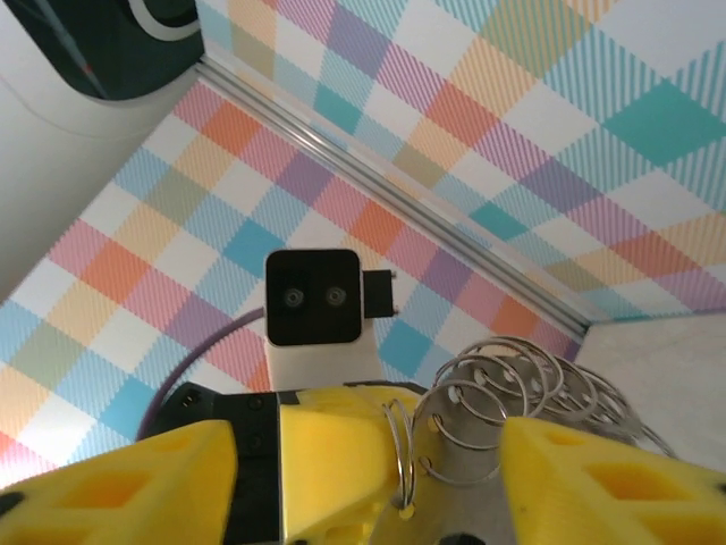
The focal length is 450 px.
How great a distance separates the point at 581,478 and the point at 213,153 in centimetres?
89.7

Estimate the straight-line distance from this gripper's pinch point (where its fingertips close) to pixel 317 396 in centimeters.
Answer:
5.4

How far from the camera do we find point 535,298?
926 mm

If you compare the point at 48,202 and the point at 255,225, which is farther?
the point at 48,202

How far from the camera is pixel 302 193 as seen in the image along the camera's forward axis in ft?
2.91

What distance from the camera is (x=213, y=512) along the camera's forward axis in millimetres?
83

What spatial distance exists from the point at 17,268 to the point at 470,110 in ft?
9.16

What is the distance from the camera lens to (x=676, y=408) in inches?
23.99

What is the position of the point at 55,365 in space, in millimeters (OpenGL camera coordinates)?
(-512, -154, -747)

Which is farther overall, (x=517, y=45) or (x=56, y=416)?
(x=56, y=416)

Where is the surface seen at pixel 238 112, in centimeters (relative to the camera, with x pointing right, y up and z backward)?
(-23.8, 32.2, -88.8)

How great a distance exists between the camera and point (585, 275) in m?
0.79

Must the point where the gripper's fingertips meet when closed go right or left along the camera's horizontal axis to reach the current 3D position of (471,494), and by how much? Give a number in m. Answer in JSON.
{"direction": "right", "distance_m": 0.029}

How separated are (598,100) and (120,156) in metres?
2.92

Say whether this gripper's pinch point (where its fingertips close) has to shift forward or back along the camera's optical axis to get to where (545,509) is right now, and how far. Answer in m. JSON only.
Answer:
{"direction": "back", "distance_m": 0.021}

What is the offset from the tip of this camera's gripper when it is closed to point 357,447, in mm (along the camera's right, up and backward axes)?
(-1, -5, -9)

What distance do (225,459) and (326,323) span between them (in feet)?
0.34

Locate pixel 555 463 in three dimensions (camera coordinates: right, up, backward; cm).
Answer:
(3.1, -3.0, -6.9)

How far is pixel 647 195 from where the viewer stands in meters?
0.56

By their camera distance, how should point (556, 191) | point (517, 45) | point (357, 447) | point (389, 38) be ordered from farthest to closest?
point (556, 191) > point (389, 38) > point (517, 45) > point (357, 447)

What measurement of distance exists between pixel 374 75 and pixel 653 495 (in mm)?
666

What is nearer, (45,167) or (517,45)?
(517,45)

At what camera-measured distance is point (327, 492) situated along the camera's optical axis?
102mm

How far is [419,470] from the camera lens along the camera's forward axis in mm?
107

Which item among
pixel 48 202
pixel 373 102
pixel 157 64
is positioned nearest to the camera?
pixel 373 102

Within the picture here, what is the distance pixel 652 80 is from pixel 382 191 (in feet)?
1.72

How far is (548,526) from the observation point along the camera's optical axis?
0.07 meters
